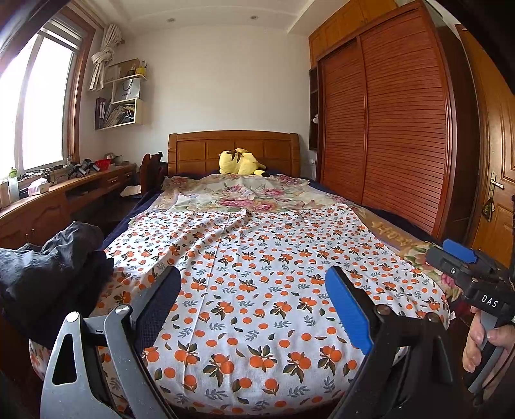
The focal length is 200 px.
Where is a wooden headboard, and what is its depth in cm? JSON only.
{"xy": [192, 151], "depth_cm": 191.9}
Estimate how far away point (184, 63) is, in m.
1.621
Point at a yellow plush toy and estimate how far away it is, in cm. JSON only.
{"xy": [238, 162], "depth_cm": 182.5}
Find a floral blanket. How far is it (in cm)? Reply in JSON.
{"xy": [253, 338], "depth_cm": 33.7}
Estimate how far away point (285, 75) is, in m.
1.846
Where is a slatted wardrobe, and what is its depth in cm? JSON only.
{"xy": [399, 128], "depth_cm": 81.7}
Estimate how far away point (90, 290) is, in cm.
35.0
